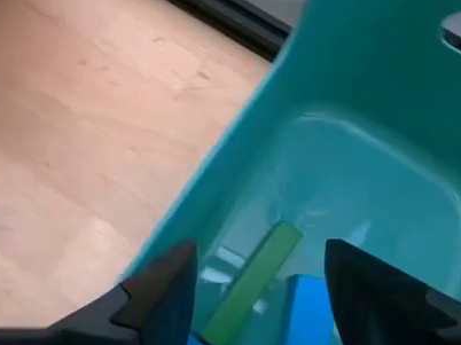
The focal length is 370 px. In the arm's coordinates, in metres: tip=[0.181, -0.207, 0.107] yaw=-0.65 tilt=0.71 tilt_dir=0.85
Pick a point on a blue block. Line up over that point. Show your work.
Blue block: pixel (309, 323)
Going straight down, the gripper lands at: (232, 284)
Gap right in the picture ~ 0.039 m
Gap up in the picture ~ -0.020 m
Picture right, in the arm's axes = (cos(yaw), sin(yaw)) = (cos(-0.65), sin(-0.65)) = (0.796, -0.605)
Picture up, in the arm's axes = (-sin(yaw), cos(yaw)) = (0.605, 0.796)
Move = gap right * picture right + gap up * picture up = 0.039 * (0.796, -0.605) + (-0.020) * (0.605, 0.796) = (0.019, -0.040) m
Target = tip + move = (0.181, -0.207) + (0.019, -0.040) = (0.200, -0.247) m
Distance to move = sqrt(0.019**2 + (-0.040)**2) = 0.044 m
Already lined up (within 0.02 m)? 0.044 >= 0.02, so no
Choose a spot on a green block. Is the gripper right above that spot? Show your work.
Green block: pixel (251, 284)
Going straight down, the gripper lands at: (232, 284)
Gap right in the picture ~ 0.010 m
Gap up in the picture ~ 0.000 m
Picture right, in the arm's axes = (cos(yaw), sin(yaw)) = (cos(-0.65), sin(-0.65)) = (0.796, -0.605)
Picture up, in the arm's axes = (-sin(yaw), cos(yaw)) = (0.605, 0.796)
Move = gap right * picture right + gap up * picture up = 0.010 * (0.796, -0.605) + 0.000 * (0.605, 0.796) = (0.008, -0.006) m
Target = tip + move = (0.181, -0.207) + (0.008, -0.006) = (0.189, -0.213) m
Distance to move = sqrt(0.008**2 + (-0.006)**2) = 0.010 m
Lined up (within 0.02 m)? 0.010 < 0.02, so yes
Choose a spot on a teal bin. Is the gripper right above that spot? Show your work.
Teal bin: pixel (374, 130)
Going straight down, the gripper lands at: (232, 284)
Gap right in the picture ~ 0.097 m
Gap up in the picture ~ 0.104 m
Picture right, in the arm's axes = (cos(yaw), sin(yaw)) = (cos(-0.65), sin(-0.65)) = (0.796, -0.605)
Picture up, in the arm's axes = (-sin(yaw), cos(yaw)) = (0.605, 0.796)
Move = gap right * picture right + gap up * picture up = 0.097 * (0.796, -0.605) + 0.104 * (0.605, 0.796) = (0.140, 0.024) m
Target = tip + move = (0.181, -0.207) + (0.140, 0.024) = (0.321, -0.183) m
Distance to move = sqrt(0.140**2 + 0.024**2) = 0.142 m
Lined up (within 0.02 m)? 0.142 >= 0.02, so no
